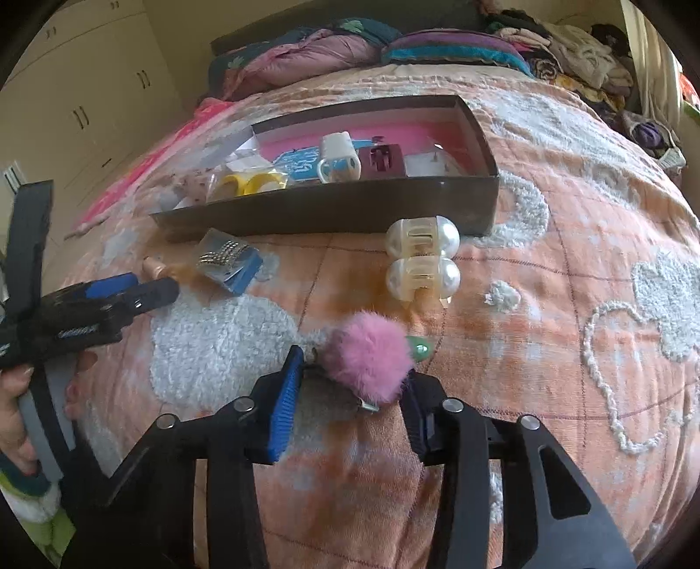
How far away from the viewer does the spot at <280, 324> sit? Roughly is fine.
Around 15 centimeters.
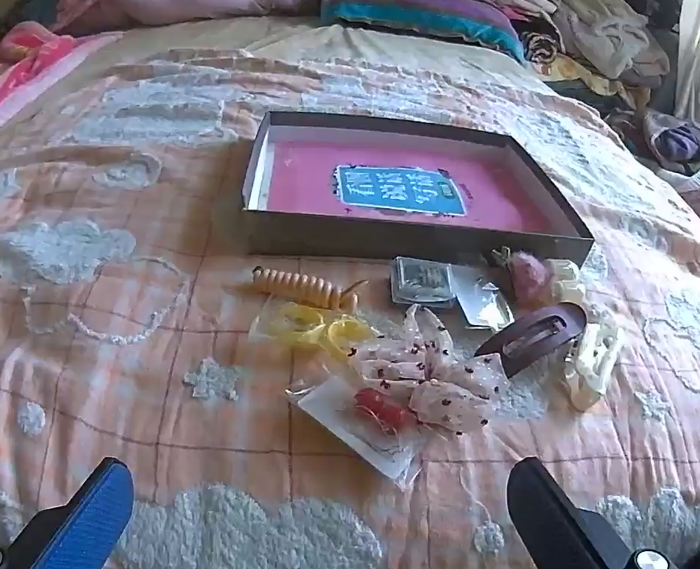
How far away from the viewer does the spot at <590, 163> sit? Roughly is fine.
Around 63 centimeters.
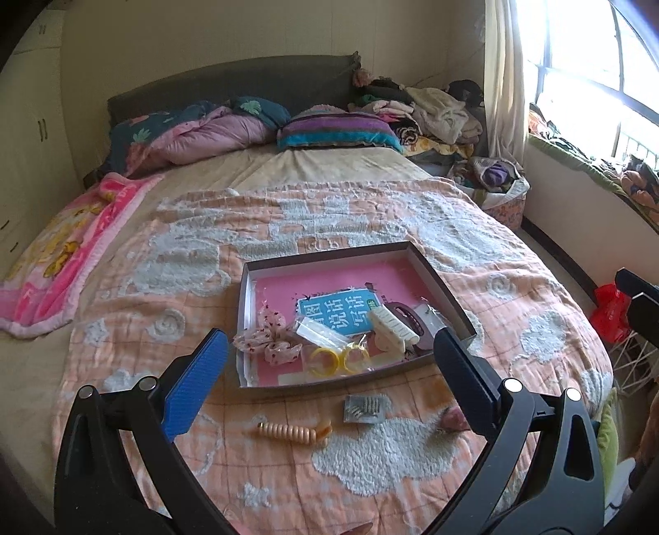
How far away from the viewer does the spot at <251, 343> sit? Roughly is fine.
Around 29 centimeters.
